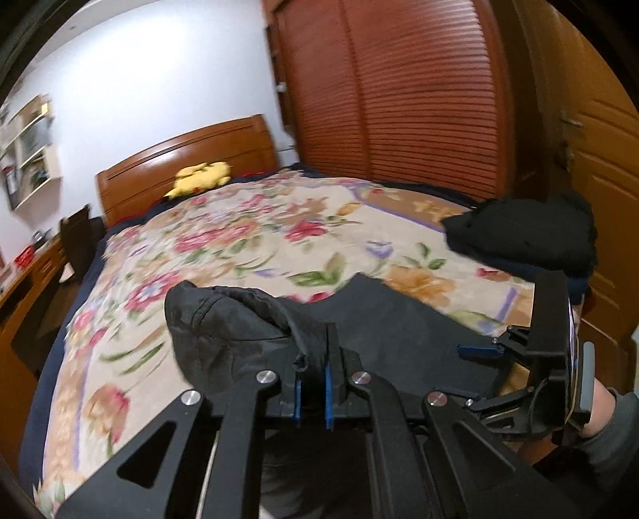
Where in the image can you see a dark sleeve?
(611, 439)

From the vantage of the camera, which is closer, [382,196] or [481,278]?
[481,278]

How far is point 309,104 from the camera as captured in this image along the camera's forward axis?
1.35 m

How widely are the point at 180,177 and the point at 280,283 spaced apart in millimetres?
1385

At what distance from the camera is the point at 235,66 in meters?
1.46

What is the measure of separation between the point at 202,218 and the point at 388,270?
3.477ft

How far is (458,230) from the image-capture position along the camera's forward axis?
46.6 centimetres

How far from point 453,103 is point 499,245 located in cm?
56.5

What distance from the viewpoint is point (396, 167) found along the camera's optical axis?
1.00m

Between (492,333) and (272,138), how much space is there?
2.11 m

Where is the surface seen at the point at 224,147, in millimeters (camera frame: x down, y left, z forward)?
(-913, 724, 1652)

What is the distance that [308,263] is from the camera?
0.61 metres

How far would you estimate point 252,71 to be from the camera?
5.078 ft

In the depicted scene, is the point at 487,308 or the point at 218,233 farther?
the point at 218,233

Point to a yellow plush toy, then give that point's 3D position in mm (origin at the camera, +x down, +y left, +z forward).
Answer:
(201, 177), at (-593, 789, 1462)

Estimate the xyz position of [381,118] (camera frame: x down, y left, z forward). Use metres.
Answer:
(-0.653, -0.283, 0.926)

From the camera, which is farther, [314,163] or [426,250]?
[314,163]

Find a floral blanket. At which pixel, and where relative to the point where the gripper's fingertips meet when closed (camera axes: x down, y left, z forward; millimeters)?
(248,248), offset (-88, 216, 613)

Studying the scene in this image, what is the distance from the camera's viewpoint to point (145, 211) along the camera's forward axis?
4.766ft

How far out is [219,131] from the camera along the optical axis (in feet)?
5.29
